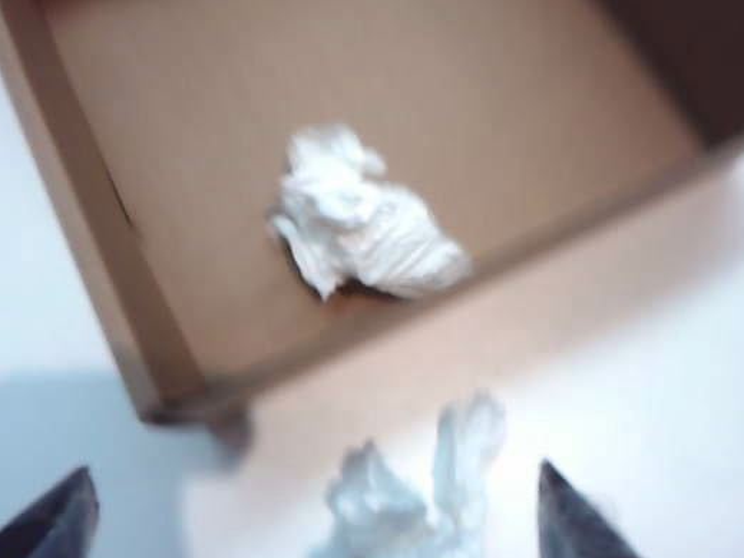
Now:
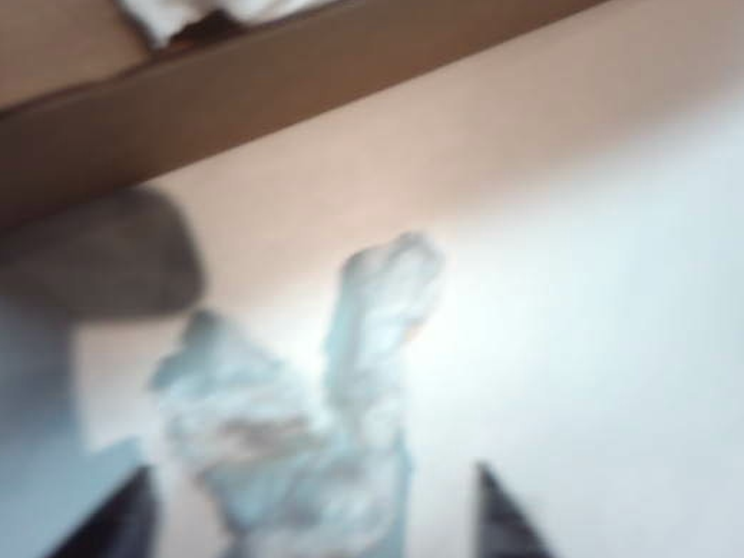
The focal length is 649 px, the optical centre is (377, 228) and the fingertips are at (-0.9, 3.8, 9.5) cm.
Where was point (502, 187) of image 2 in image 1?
[542, 358]
